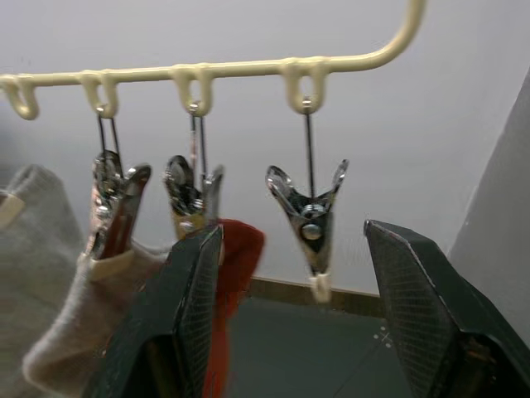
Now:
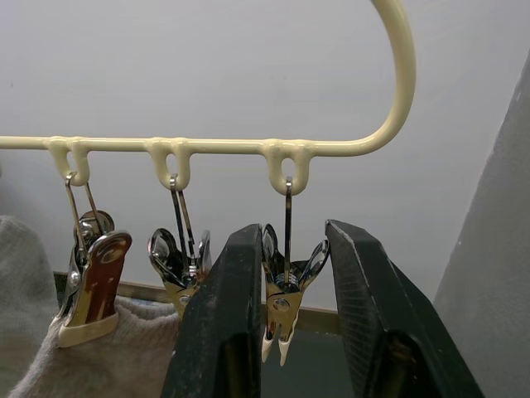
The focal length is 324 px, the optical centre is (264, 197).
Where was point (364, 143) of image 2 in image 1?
moved
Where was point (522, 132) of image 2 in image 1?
out of view
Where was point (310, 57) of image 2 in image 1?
[319, 32]
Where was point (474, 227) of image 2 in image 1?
[480, 206]
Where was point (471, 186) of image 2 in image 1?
[479, 165]
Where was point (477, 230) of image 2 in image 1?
[483, 209]
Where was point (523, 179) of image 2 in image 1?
out of view
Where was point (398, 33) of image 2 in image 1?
out of view
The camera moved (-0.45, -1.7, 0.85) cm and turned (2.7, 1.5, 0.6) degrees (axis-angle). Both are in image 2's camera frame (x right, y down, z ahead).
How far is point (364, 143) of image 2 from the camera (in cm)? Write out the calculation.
Match in image 1: it moved, so can't triangulate
Depth by eye ≈ 13.0 cm
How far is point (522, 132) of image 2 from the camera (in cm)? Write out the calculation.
Match in image 1: out of view, so can't triangulate
Depth by eye ≈ 59.0 cm
